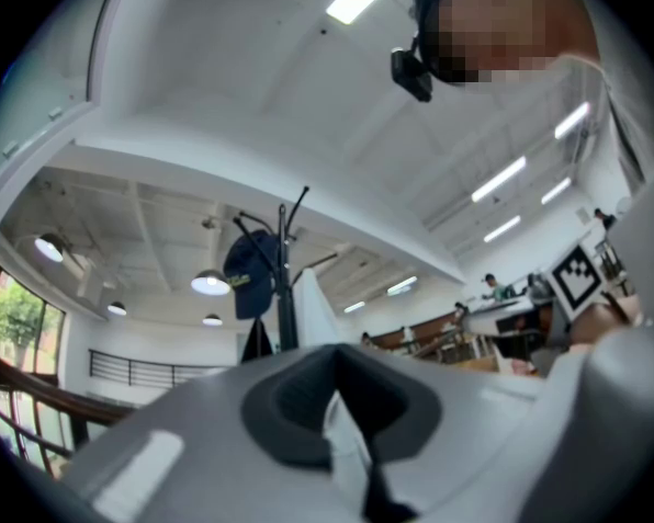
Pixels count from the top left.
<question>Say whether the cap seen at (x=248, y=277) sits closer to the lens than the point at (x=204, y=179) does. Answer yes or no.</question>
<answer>Yes.</answer>
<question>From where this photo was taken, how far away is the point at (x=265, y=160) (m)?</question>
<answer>It's about 1.253 m away.</answer>
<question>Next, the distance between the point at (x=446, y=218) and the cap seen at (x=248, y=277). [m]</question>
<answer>Just about 4.589 m.</answer>
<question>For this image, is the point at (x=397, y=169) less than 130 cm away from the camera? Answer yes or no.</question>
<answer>No.</answer>
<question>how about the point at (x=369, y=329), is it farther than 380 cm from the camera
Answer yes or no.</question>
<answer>Yes.</answer>
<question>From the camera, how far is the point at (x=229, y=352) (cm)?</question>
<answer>The camera is 454.3 cm from the point at (x=229, y=352).</answer>
